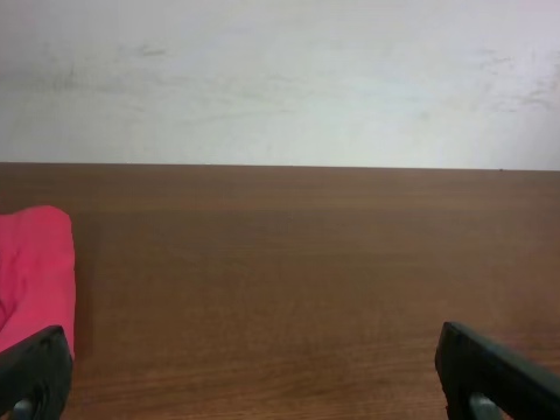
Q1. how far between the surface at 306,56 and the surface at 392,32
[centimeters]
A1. 13.6 cm

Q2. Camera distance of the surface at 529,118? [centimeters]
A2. 70.8 cm

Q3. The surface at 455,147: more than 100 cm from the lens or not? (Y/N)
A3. N

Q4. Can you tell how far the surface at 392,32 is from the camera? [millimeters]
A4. 579 mm

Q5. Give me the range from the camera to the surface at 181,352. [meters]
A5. 0.299 m

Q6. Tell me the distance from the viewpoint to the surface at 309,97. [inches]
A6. 23.7 in

